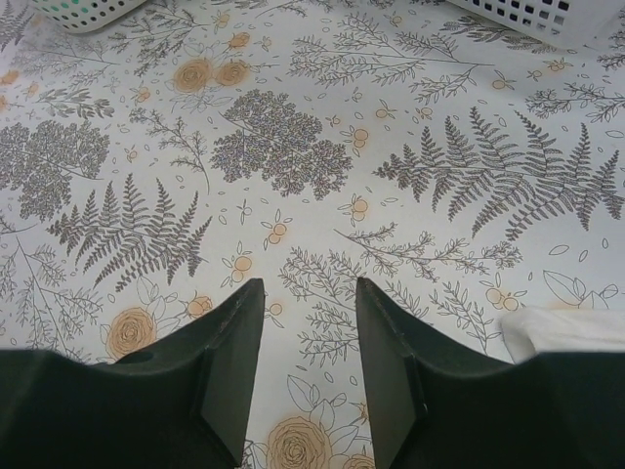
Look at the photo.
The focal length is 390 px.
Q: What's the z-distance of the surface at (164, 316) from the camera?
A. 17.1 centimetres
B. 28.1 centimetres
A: B. 28.1 centimetres
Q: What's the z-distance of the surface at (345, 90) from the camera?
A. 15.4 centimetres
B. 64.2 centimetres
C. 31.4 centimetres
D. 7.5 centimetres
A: C. 31.4 centimetres
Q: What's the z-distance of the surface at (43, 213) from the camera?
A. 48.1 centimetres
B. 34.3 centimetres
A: B. 34.3 centimetres
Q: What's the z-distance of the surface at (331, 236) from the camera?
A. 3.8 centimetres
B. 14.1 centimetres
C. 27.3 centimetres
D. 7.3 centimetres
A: C. 27.3 centimetres
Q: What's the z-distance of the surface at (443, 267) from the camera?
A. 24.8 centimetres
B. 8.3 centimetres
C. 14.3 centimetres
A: A. 24.8 centimetres
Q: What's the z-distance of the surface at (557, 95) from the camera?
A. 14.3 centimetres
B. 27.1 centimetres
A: B. 27.1 centimetres
